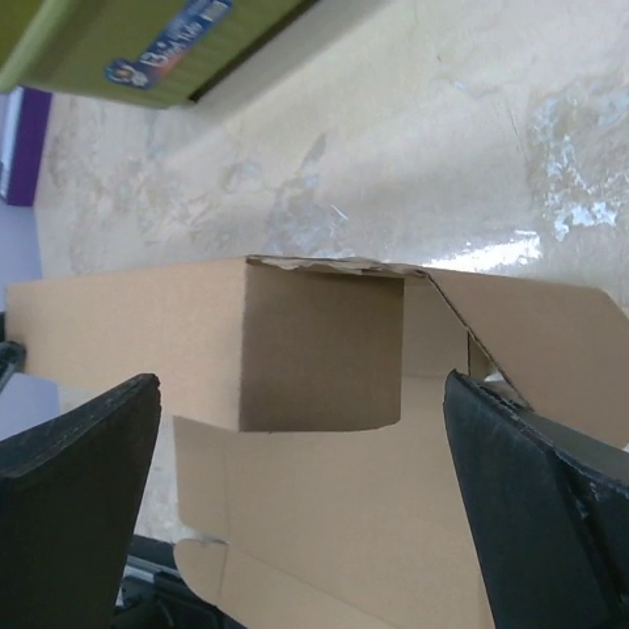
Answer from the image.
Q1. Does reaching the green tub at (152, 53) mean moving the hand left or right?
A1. left

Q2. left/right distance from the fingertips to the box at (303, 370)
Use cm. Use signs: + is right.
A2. 0.1

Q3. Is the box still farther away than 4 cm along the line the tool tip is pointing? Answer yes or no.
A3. no

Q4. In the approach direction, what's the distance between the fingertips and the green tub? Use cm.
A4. 30.8

